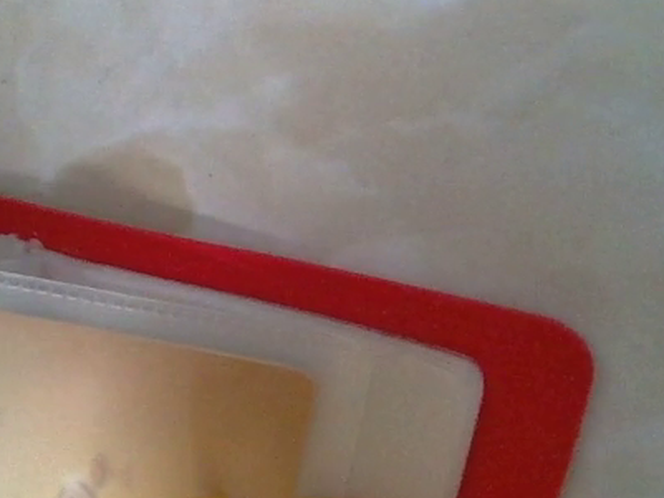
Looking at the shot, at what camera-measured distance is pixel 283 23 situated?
0.084 metres

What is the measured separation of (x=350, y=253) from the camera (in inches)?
3.38

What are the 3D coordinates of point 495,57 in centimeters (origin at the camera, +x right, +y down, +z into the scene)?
(1.8, -2.2, 7.7)

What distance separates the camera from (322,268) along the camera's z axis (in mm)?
86

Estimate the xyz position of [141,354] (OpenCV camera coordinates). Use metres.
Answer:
(-0.026, 0.015, 0.088)

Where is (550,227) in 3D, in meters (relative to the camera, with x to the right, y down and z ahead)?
(0.025, -0.002, 0.078)

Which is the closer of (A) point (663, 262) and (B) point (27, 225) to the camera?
(A) point (663, 262)

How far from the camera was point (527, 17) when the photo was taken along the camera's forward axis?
0.246ft

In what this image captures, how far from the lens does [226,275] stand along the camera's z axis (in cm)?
8.9

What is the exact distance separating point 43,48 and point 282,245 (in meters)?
0.048

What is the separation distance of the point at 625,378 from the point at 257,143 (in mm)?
53

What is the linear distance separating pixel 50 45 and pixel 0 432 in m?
0.059

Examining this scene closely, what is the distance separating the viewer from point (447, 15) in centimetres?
7.8

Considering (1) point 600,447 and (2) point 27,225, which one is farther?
(2) point 27,225

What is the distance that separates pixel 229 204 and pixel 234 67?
18 millimetres

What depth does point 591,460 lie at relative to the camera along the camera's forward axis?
80 mm

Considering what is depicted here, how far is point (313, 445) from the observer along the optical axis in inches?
3.37

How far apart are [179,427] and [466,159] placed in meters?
0.051

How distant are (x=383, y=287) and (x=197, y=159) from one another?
0.032m

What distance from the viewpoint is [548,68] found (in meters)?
0.075
